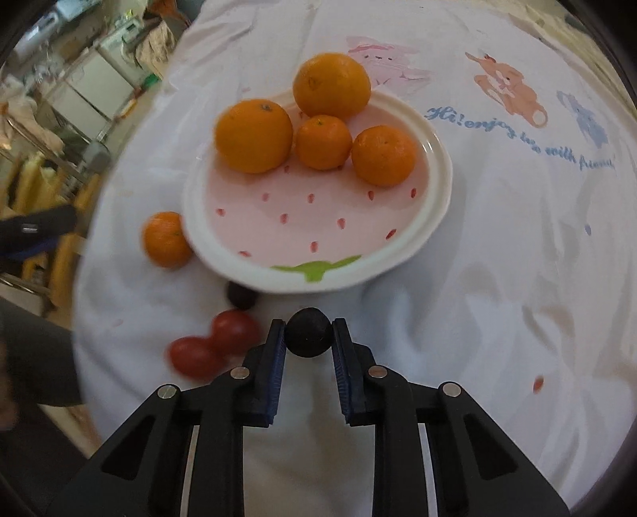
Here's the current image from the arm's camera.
The loose orange at pixel [166, 238] vs the pink strawberry-pattern plate at pixel [398, 255]: is the first one farther from the camera? Write 1 for yes and 0 for no.
1
What distance is there between the loose orange at pixel [166, 238] and the pink strawberry-pattern plate at pixel [398, 255]? Write numbers in words.
fifteen centimetres
Which is the more faraway one, the dark round fruit at pixel [309, 335] or the spot at pixel [167, 337]?
the spot at pixel [167, 337]
How far from the camera would you say the spot at pixel [231, 263] is? Write numbers in words.
fourteen centimetres
Where along the depth axis is the spot at pixel [198, 196], counting from the camera? Write numbers in words.
seventeen centimetres
Camera distance of the spot at pixel [290, 112]? Write numbers in words.
eighteen centimetres
Measure the straight-line distance from the dark round fruit at pixel [309, 335] to the spot at pixel [409, 332]. Write numbers in words.
six centimetres
Of the spot at pixel [385, 350] and the spot at pixel [169, 154], which has the smaller depth?
the spot at pixel [385, 350]
